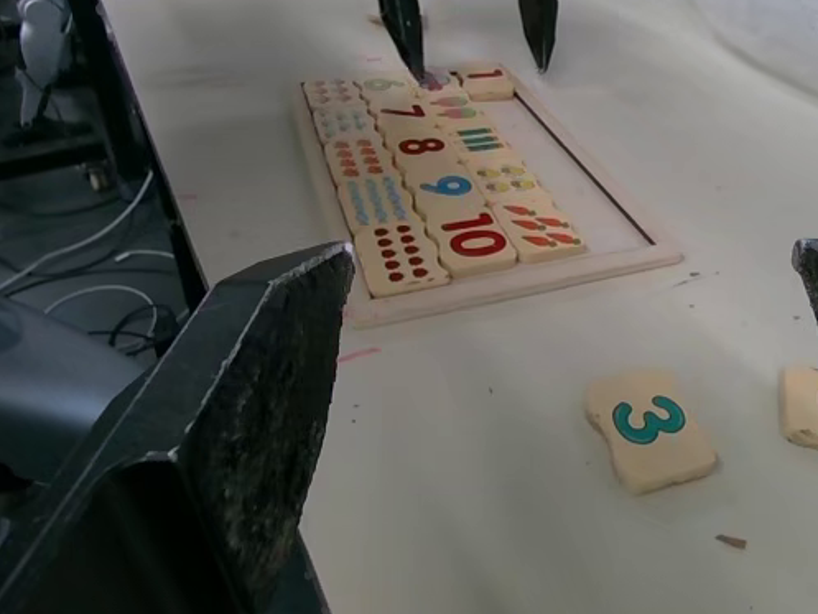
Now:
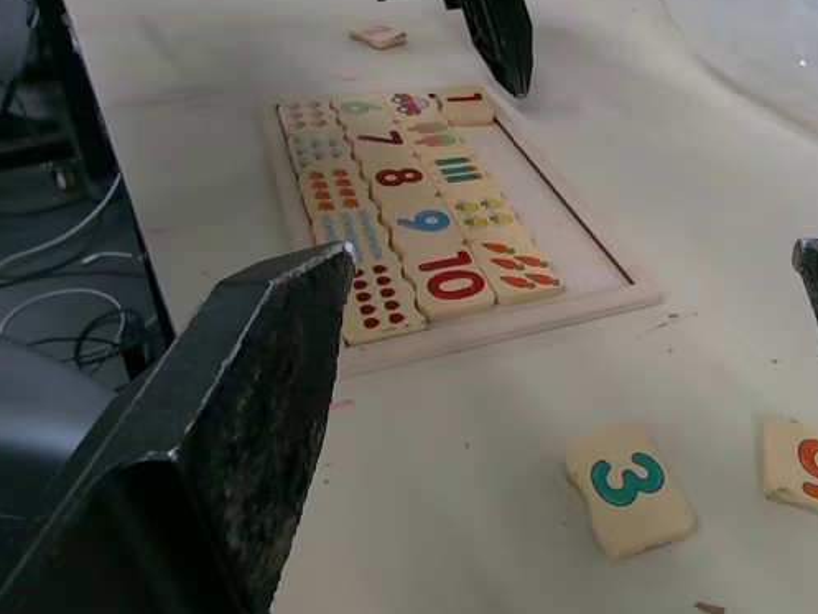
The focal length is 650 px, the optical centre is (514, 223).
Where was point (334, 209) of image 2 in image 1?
[359, 175]
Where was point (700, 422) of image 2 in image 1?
[721, 370]
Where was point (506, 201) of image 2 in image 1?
[527, 168]
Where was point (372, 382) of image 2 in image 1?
[397, 332]
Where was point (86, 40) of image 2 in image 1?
[119, 27]
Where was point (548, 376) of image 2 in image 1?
[570, 327]
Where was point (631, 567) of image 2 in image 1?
[652, 501]
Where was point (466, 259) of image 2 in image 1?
[488, 220]
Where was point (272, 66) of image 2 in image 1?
[297, 48]
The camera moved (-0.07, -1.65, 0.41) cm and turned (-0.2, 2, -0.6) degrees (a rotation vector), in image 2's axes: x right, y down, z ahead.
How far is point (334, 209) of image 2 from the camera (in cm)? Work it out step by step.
In image 1: (359, 175)
Lens distortion: small
With the camera's turn undone = (359, 175) rotated by (0.2, -2, 0.6) degrees = (335, 171)
Shift in y = 171 - 209 = -38 px
Pixels from centre = 171 - 223 = -52 px
Depth = (focal length * move down - pixels from centre * move ahead) / shift = (650 * (-1.65) - (-52) * 0.41) / (-38) = (-1072.5 - (-21.32)) / (-38) = -1051.18 / (-38) = 27.7 cm
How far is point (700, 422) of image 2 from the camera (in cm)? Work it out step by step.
In image 1: (721, 370)
Lens distortion: small
With the camera's turn undone = (721, 370) rotated by (0.2, -2, 0.6) degrees = (695, 368)
Shift in y = 368 - 422 = -54 px
Pixels from centre = 368 - 223 = 145 px
Depth = (focal length * move down - pixels from centre * move ahead) / shift = (650 * (-1.65) - 145 * 0.41) / (-54) = (-1072.5 - 59.45) / (-54) = -1131.95 / (-54) = 21.0 cm
